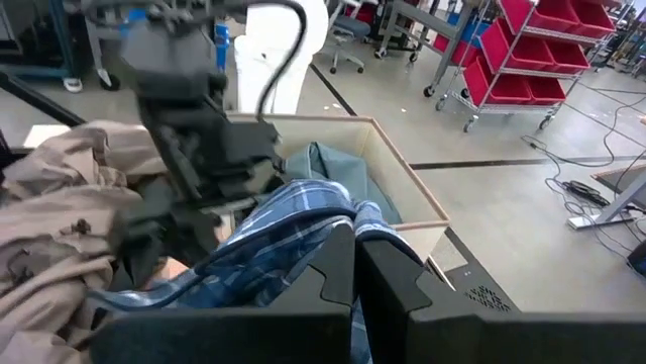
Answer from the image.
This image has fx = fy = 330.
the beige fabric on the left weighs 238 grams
how far away is the plaid shirt at <323, 211> from the camera in this shot
(in metres)
Approximately 0.12 m
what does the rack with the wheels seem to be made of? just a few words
shiny metal wire
Need depth of point <522, 130> from the camera. (in metres)
Approximately 3.40 m
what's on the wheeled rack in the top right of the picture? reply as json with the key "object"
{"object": "red bins"}
Need depth of point <345, 34> from the camera. (in metres)
Approximately 3.68 m
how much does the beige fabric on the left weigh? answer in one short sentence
the beige fabric weighs 238 grams.
Point <258, 63>: more than 3 m from the lens or not?
No
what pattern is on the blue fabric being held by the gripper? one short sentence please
it has a plaid pattern with white lines.
